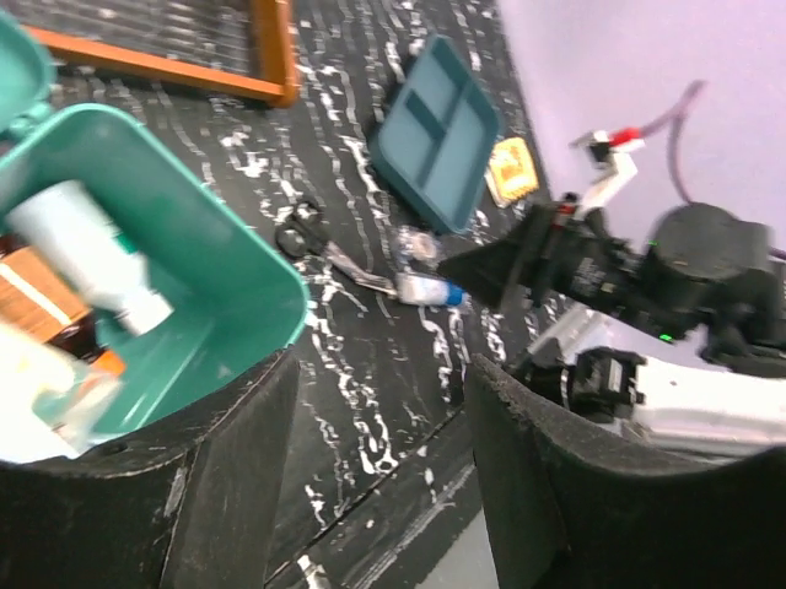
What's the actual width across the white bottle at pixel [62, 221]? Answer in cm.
About 4 cm across.

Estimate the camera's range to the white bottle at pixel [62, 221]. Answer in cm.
27 cm.

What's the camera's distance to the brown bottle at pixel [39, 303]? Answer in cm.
Maybe 26 cm.

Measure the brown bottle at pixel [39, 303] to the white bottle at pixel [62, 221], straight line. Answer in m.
Around 0.05 m, point to point.

